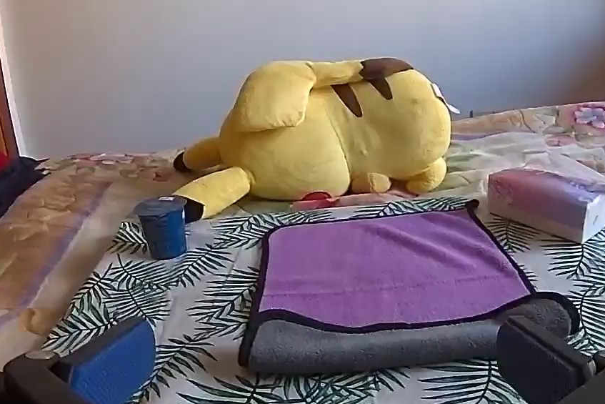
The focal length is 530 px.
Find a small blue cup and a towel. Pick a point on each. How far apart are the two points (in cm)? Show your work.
Small blue cup: pixel (163, 227), depth: about 64.4 cm
Towel: pixel (388, 267), depth: about 59.8 cm
Difference in the image plane: about 27.8 cm
Depth difference = 64.4 - 59.8 = 4.6 cm
Straight-line distance = sqrt(difference in the image plane^2 + depth difference^2) = sqrt(27.8^2 + 4.6^2) = 28.2 cm
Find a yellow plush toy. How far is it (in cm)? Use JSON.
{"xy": [338, 132], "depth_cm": 86.1}
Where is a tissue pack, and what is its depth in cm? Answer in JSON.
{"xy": [549, 202], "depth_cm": 63.8}
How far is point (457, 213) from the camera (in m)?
0.71
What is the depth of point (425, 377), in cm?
42.2
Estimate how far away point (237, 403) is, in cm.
40.6
